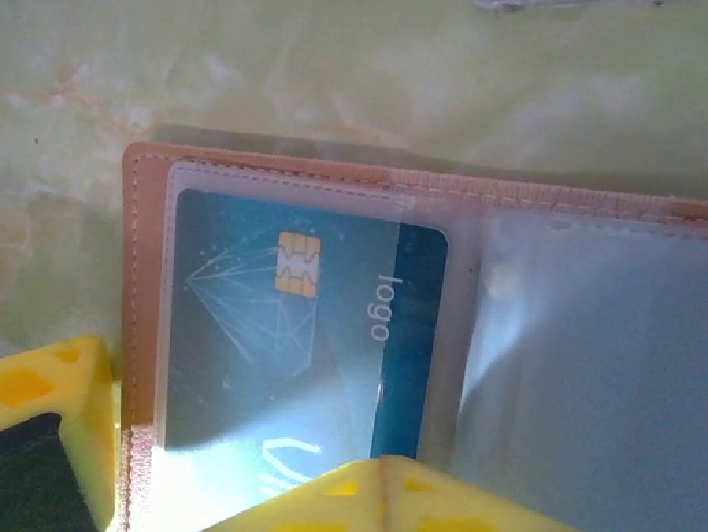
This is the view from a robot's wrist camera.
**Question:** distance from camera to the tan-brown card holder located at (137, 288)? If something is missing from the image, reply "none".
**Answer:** Measured from the camera, the tan-brown card holder located at (137, 288) is 118mm away.

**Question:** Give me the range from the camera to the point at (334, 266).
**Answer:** The point at (334, 266) lies at roughly 92mm from the camera.

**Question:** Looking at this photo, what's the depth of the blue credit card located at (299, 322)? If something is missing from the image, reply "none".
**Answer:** The distance from the camera to the blue credit card located at (299, 322) is 96mm.

